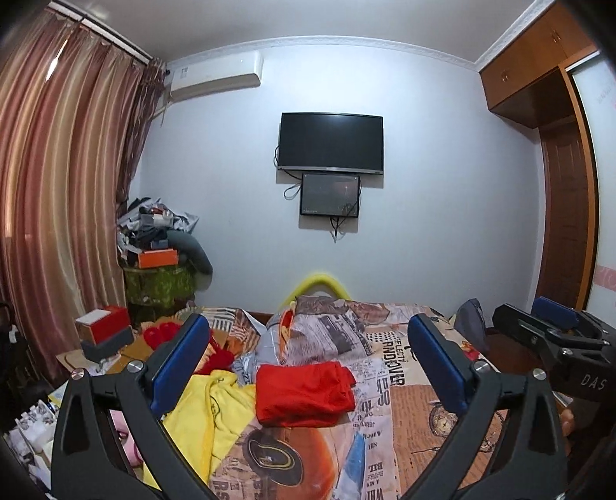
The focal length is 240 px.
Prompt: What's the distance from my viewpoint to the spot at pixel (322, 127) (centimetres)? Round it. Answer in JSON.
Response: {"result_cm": 146}

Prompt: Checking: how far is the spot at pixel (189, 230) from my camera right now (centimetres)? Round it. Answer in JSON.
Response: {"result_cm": 165}

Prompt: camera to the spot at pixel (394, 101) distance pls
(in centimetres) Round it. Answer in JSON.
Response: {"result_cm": 145}

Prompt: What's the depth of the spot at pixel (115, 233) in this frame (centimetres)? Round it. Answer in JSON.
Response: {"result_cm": 127}

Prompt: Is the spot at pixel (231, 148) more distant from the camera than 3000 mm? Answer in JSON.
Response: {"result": false}

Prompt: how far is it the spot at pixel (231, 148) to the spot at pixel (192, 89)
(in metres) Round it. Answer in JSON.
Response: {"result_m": 0.70}

